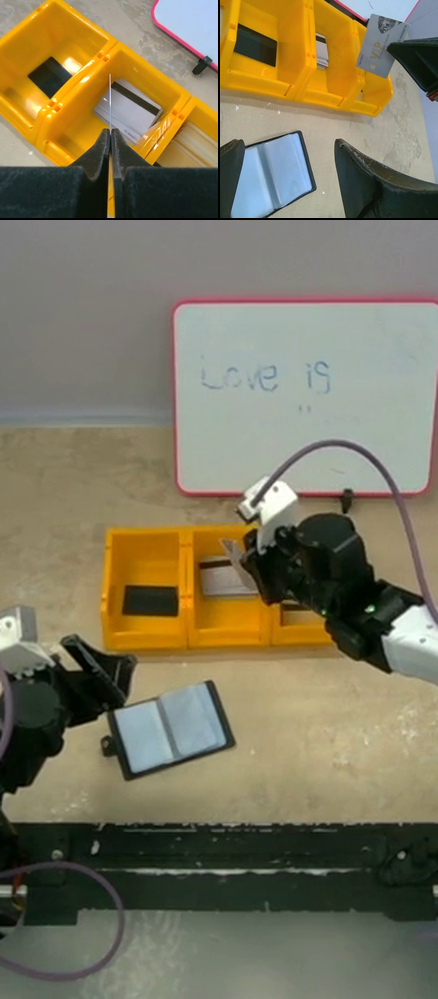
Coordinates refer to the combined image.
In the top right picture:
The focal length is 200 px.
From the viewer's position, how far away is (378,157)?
1.640ft

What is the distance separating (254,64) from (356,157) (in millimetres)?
253

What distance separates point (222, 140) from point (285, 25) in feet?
0.712

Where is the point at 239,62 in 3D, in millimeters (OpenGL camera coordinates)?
(-137, 70, -280)

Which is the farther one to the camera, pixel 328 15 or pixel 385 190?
pixel 328 15

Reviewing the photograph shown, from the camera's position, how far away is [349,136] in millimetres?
437

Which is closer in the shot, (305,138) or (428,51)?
(428,51)

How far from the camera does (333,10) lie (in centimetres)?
36.3

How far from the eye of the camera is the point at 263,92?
26.8cm

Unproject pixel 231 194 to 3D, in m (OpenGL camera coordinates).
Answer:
(-0.059, -0.052, -0.109)

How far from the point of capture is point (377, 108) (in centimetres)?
45.9

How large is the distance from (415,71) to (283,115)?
0.670ft

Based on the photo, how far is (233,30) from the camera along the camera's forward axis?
20.2 cm

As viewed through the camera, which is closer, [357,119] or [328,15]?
[328,15]

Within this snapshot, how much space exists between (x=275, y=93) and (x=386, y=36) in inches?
6.89

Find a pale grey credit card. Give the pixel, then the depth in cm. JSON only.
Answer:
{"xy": [382, 45], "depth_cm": 29.3}

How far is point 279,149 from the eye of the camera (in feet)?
0.953

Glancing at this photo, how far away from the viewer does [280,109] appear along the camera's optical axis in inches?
12.59
